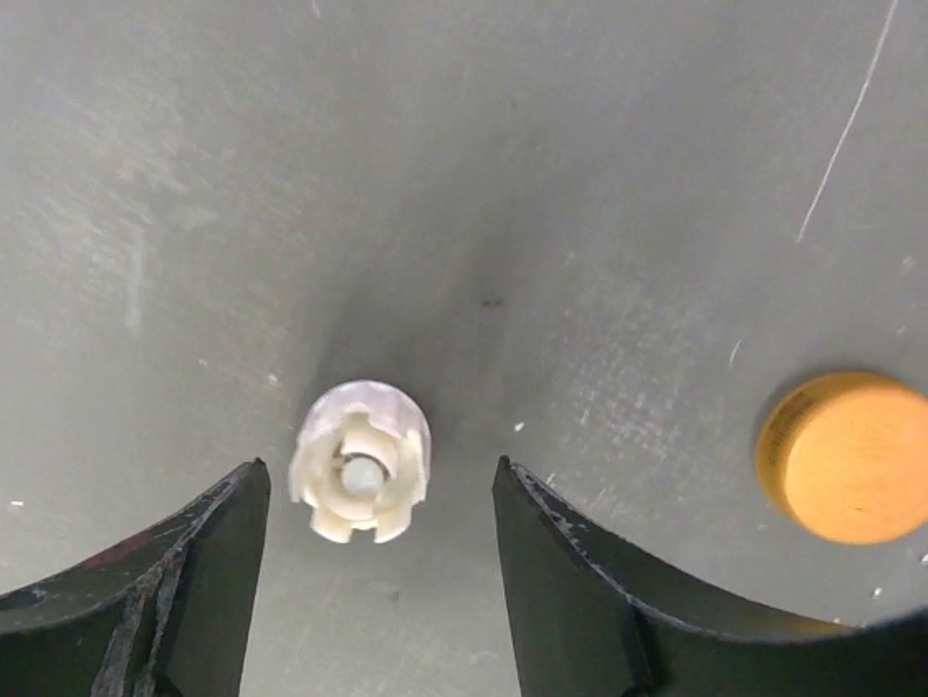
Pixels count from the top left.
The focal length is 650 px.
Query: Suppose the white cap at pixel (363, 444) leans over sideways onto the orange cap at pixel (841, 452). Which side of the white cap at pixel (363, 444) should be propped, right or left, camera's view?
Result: Right
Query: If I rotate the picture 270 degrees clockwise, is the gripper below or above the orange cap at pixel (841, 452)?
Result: Below
